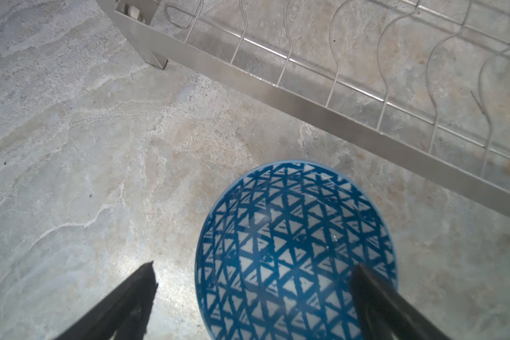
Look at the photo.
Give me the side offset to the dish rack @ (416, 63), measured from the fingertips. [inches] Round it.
6 inches to the right

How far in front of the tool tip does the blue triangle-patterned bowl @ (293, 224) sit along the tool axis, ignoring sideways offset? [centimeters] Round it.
Roughly 7 centimeters

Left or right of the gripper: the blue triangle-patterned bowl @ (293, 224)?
Right

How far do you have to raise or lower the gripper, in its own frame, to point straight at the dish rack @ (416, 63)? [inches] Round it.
3 inches up

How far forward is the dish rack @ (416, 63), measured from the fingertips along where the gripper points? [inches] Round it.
Roughly 6 inches

